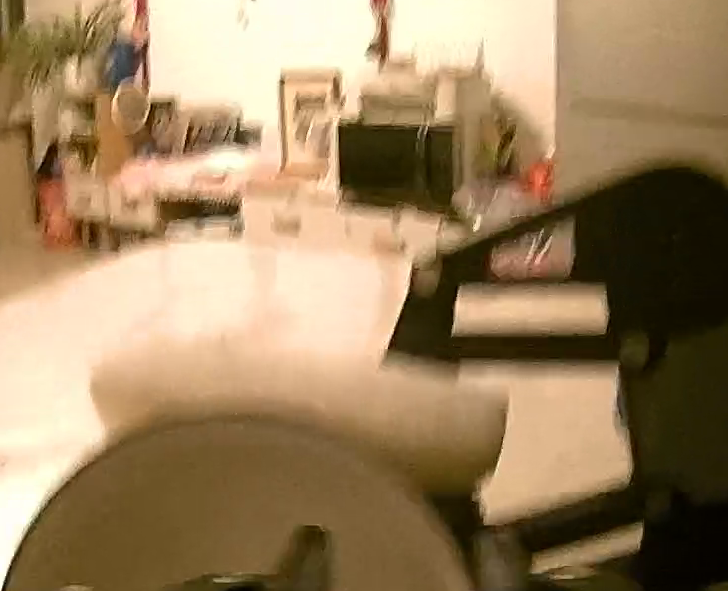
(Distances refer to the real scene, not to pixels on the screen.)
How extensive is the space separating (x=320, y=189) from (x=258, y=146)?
0.757m

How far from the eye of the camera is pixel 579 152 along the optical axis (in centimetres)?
220.9

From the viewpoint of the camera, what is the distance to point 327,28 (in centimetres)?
308.2

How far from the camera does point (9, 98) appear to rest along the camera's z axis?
410.4cm

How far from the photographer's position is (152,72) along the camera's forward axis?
362.0 centimetres

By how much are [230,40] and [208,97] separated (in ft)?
1.001

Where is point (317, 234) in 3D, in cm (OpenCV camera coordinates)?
(-17.5, -22.9, 277.3)

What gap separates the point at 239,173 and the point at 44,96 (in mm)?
1644

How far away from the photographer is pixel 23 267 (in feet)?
11.566

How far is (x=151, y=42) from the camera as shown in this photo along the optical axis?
3.574 m

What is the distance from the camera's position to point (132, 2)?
3.561m

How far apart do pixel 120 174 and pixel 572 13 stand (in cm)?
223.8

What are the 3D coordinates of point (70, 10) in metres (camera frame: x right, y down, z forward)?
(-1.686, -1.668, 3.818)

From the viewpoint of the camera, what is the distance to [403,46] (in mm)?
2919

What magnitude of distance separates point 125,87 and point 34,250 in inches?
42.17

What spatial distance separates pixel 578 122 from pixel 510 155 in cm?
50.1

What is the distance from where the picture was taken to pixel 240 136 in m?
3.412

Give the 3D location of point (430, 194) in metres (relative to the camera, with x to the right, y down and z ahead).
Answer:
(0.222, -0.343, 2.495)
